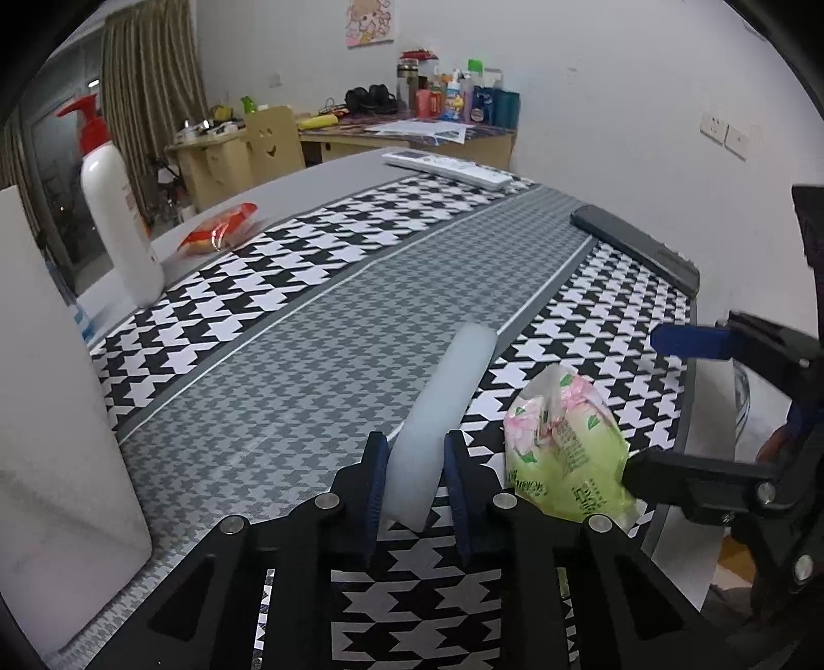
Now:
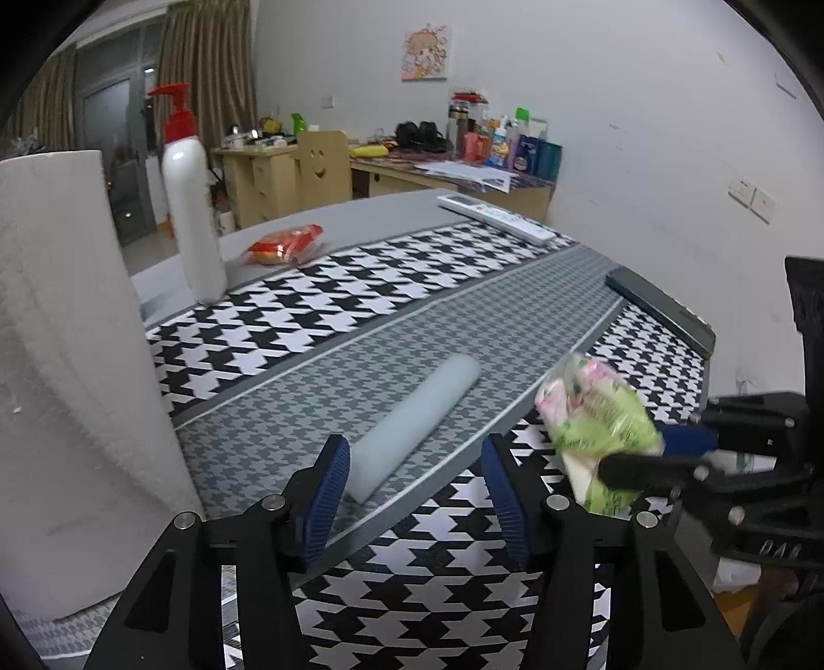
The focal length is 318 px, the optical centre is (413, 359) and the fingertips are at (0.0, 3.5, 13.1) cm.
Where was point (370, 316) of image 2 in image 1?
[302, 288]
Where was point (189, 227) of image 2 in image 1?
[114, 233]
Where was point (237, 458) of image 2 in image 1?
[172, 465]
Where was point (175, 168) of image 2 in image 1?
[92, 178]
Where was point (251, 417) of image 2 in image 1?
[183, 419]
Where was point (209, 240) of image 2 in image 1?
[137, 242]
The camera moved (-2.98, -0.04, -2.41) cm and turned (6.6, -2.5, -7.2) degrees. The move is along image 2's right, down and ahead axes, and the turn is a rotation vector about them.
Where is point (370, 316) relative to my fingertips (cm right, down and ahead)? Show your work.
Match in image 1: (302, 288)
Lens distortion: too large to triangulate
Estimated depth ≈ 23.7 cm
Right of the camera = (x - centre x) · depth / focal length = (370 - 413) · 23.7 / 318 = -3.2 cm
Down from the camera = (y - centre y) · depth / focal length = (316 - 359) · 23.7 / 318 = -3.2 cm
Offset = (right, down, depth) - fingertips = (-3.2, -3.2, 23.7) - (0.0, 3.5, 13.1) = (-3.2, -6.7, 10.6) cm
Between the fingers? no
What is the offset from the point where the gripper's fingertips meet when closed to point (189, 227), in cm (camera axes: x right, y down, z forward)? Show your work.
Match in image 1: (114, 233)
Lens distortion: too large to triangulate
Estimated depth ≈ 18.5 cm
Right of the camera ≈ -17.4 cm
Down from the camera ≈ -10.3 cm
Offset = (right, down, depth) - fingertips = (-17.4, -10.3, 18.5) - (0.0, 3.5, 13.1) = (-17.4, -13.8, 5.4) cm
Between the fingers? no
